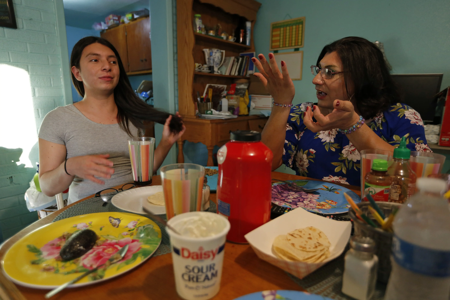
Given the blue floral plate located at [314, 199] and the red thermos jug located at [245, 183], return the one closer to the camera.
the red thermos jug
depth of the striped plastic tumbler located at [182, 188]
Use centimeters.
59.8 centimeters
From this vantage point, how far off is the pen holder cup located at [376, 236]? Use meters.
0.493 meters
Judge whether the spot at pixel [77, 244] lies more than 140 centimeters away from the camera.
no
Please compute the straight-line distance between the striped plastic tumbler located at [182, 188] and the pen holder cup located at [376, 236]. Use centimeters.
35.2 centimeters
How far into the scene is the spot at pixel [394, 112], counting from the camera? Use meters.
1.208 meters
